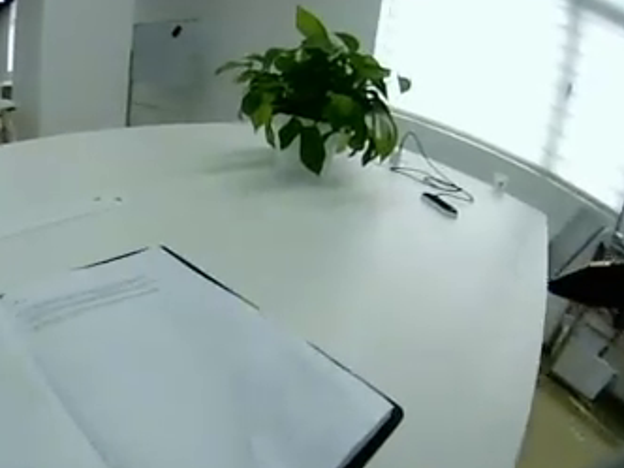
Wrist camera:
distance from camera to the spot at pixel [397, 373] in cm? Format: JSON

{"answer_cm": 33.3}

please estimate depth for the spot at pixel [269, 177]
Report lengths in cm. Format: JSON

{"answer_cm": 80.8}

need distance the spot at pixel [185, 365] to the spot at pixel [265, 412]
Report lengths in cm. Format: JSON

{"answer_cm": 6.9}

If I'm looking through this camera, how far away is the spot at pixel [361, 23] in cm? Format: JSON

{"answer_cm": 236.7}

